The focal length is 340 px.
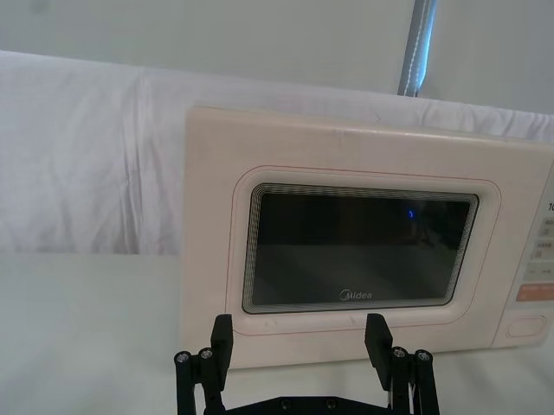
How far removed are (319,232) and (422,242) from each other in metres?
0.112

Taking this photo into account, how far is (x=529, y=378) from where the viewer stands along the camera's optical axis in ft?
1.232

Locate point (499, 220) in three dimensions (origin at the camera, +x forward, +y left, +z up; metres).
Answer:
(0.345, -0.223, -0.012)

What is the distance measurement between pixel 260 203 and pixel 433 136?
16.3 centimetres

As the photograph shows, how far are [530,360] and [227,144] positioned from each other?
0.434m

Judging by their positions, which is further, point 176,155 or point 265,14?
point 265,14

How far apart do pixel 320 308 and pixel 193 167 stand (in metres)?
0.184

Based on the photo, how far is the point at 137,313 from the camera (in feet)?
1.397

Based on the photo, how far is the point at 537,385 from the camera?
36.8cm

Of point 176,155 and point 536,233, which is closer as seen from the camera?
point 536,233

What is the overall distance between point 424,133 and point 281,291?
0.629 feet

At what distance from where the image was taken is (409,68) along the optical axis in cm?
89.7

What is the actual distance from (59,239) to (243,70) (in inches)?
21.44

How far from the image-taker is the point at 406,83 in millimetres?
907

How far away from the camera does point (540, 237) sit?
36.3 centimetres

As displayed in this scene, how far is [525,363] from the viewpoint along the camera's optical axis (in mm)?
397

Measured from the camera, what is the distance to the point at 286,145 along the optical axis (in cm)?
26.8

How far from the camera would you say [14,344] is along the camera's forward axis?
0.357m

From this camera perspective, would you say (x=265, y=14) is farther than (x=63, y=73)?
Yes

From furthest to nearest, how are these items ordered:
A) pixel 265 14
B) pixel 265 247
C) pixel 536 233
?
pixel 265 14
pixel 536 233
pixel 265 247

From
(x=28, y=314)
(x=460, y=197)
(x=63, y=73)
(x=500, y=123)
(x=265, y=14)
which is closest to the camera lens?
(x=460, y=197)

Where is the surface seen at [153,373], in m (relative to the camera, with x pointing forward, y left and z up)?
(0.338, 0.125, -0.165)

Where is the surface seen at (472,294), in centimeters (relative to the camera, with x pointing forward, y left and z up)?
(37.0, -20.9, -9.4)
